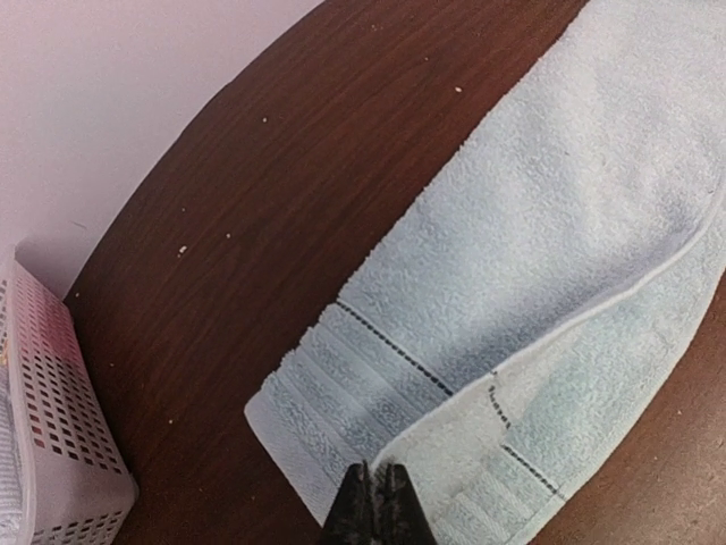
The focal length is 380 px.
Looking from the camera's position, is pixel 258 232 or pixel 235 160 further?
pixel 235 160

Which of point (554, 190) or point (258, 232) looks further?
point (258, 232)

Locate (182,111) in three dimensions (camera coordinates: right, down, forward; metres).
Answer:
(-0.223, -0.201, 0.378)

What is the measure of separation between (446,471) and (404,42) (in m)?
0.32

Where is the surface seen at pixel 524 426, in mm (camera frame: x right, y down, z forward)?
(65, 61, 147)

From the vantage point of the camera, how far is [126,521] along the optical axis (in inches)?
8.52

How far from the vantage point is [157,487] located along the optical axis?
21.6 cm

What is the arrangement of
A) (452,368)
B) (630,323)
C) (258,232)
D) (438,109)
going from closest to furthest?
(630,323)
(452,368)
(438,109)
(258,232)

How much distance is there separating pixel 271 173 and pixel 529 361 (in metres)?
0.23

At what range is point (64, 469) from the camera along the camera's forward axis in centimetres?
15.9

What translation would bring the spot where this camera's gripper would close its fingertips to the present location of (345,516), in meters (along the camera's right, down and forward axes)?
(-0.007, -0.006, -0.026)

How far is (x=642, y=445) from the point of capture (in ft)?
0.41

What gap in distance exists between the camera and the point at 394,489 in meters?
0.08

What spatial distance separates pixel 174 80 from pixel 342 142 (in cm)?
25.5

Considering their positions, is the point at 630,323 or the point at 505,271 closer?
the point at 630,323

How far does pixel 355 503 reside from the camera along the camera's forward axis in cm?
7.2

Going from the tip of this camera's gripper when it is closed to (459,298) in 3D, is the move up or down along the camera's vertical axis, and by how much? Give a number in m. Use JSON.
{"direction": "up", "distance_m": 0.046}

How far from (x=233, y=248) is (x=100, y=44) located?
28.4 cm

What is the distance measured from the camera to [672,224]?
146mm

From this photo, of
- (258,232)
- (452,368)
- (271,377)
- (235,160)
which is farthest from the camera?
(235,160)

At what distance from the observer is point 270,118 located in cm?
31.6

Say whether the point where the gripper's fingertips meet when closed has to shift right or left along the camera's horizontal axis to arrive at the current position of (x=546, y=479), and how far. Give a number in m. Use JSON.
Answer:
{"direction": "right", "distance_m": 0.071}

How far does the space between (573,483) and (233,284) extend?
23.3cm

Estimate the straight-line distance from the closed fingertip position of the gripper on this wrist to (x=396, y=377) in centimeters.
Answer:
9.3

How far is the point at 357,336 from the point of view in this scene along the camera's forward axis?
201 mm

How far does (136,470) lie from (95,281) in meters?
0.23

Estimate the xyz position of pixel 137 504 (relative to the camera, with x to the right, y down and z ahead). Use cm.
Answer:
(-17.7, 16.6, 21.8)
